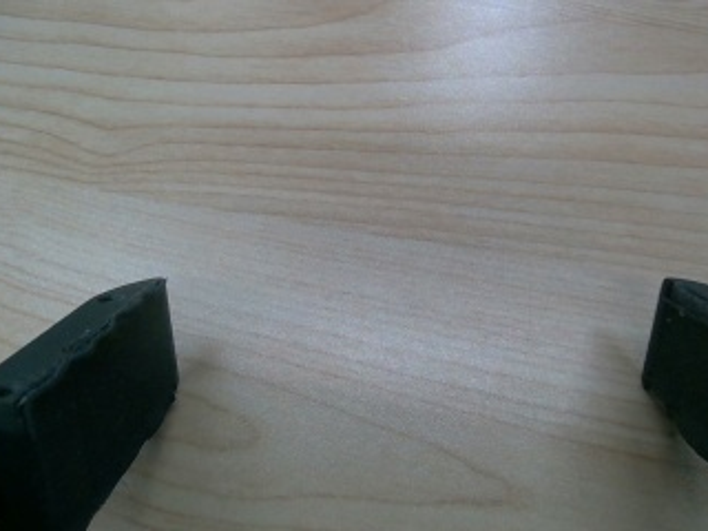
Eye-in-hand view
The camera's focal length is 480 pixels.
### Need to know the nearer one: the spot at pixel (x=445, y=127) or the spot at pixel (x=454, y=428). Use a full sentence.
Comparing how far the spot at pixel (x=445, y=127) and the spot at pixel (x=454, y=428) are from the camera, the nearer is the spot at pixel (x=454, y=428).

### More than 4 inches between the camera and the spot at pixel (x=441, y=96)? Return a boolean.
true

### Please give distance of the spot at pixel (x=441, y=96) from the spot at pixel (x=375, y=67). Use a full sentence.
The Euclidean distance from the spot at pixel (x=441, y=96) to the spot at pixel (x=375, y=67) measures 0.8 inches.

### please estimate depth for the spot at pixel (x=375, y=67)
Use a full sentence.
The distance from the camera to the spot at pixel (x=375, y=67) comes out to 5.4 inches.

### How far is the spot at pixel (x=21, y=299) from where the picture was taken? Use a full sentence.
From the lens, the spot at pixel (x=21, y=299) is about 4.2 inches away.

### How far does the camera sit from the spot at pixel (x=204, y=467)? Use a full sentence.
The photo places the spot at pixel (x=204, y=467) at a depth of 3.6 inches.

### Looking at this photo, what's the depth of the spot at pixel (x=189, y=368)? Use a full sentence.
The range from the camera to the spot at pixel (x=189, y=368) is 3.9 inches.

